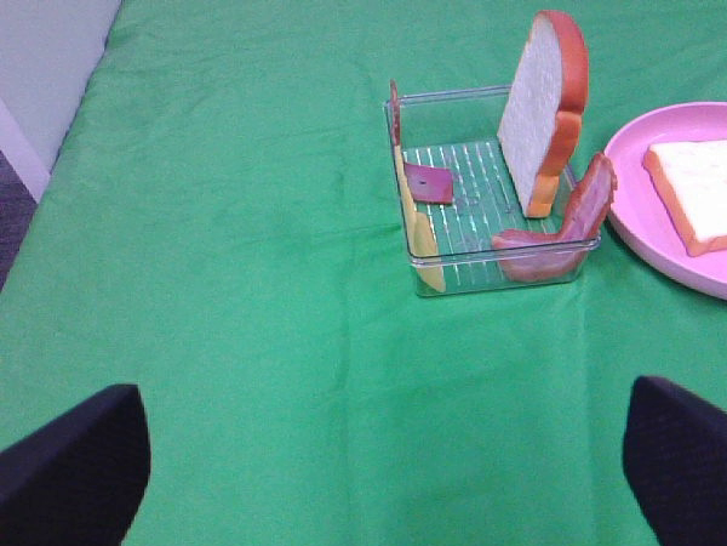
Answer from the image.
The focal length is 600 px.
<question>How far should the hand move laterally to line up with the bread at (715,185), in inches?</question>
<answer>right: 10.3 in</answer>
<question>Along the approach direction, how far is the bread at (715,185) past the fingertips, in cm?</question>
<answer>about 35.3 cm</answer>
